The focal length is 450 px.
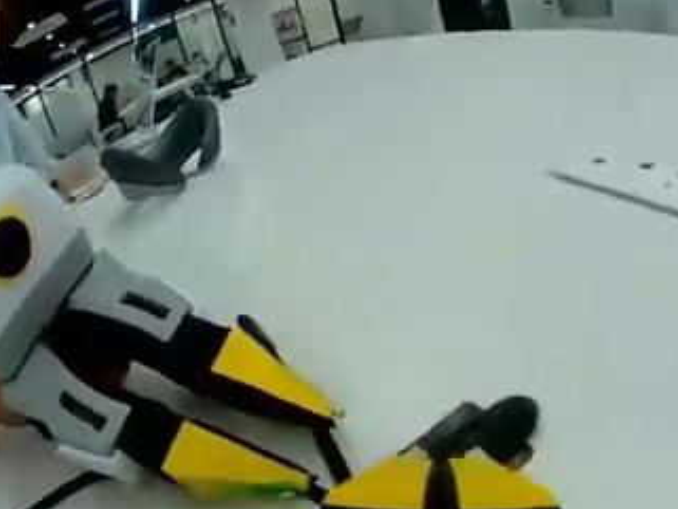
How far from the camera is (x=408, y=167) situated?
370 mm

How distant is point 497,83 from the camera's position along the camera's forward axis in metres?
0.536

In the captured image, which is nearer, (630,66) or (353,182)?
(353,182)

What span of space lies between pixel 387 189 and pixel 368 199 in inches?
0.76

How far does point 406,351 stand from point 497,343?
4.1 centimetres

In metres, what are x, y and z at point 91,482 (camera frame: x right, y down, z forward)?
(-0.134, 0.114, 0.182)

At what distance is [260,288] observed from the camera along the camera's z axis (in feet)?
0.932

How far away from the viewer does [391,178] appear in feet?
1.196

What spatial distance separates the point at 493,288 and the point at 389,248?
0.265ft

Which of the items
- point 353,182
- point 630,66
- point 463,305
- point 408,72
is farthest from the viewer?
point 408,72

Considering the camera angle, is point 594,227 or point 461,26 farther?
point 461,26

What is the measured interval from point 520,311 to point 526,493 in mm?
123

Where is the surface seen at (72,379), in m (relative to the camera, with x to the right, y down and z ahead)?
(-0.112, 0.050, 0.155)

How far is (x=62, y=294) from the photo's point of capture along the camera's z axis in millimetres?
175

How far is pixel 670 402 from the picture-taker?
0.396ft

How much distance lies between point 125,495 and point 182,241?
0.261 m

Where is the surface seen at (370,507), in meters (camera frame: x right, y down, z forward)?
(0.004, 0.051, 0.079)

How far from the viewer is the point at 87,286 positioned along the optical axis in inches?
7.29

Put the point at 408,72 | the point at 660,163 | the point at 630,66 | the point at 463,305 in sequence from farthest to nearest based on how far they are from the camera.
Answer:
1. the point at 408,72
2. the point at 630,66
3. the point at 660,163
4. the point at 463,305

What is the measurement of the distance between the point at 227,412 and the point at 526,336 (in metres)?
0.142

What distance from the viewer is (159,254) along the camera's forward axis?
39.7cm

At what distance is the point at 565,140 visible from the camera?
12.86 inches
